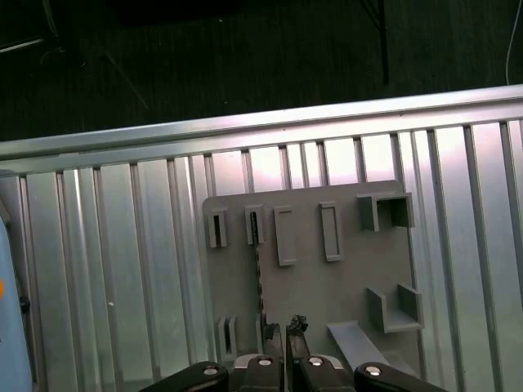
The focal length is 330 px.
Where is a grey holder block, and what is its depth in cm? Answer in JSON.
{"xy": [402, 318], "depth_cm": 30.9}
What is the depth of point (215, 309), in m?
0.332
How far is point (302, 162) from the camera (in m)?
0.343
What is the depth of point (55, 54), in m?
1.124
